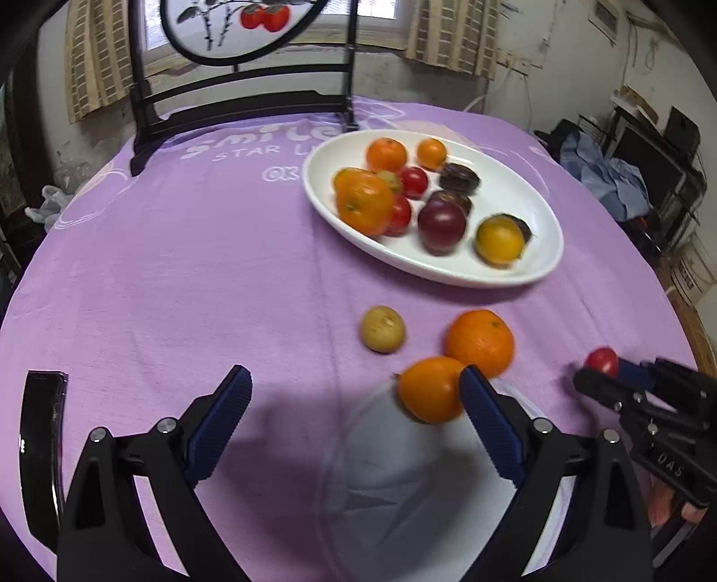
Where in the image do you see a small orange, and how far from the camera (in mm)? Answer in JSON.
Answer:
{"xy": [429, 388], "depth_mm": 124}

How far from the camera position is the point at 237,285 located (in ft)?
0.59

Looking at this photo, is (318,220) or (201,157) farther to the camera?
(201,157)

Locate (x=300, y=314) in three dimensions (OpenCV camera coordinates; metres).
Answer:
(-0.034, 0.013, 0.172)

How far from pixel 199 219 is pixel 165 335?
12.1 centimetres

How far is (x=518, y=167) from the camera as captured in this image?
34.0 centimetres

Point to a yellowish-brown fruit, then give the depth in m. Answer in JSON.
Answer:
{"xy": [382, 330], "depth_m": 0.147}

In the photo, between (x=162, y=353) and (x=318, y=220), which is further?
(x=318, y=220)

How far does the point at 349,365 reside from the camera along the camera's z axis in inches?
6.06

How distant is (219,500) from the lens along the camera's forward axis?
100mm

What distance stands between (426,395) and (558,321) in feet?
0.50

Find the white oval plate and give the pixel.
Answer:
[538, 260]

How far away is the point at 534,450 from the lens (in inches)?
2.37

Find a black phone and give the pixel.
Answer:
(41,448)

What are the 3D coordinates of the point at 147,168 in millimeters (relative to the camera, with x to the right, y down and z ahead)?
(-320, -196, 303)

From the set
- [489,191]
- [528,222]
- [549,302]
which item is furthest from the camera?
[489,191]

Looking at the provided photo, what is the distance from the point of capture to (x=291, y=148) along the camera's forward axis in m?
0.30

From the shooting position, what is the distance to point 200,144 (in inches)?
12.95

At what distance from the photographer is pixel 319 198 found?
0.20 m

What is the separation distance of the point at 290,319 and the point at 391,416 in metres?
0.08

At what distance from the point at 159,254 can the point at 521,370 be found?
29.7 centimetres
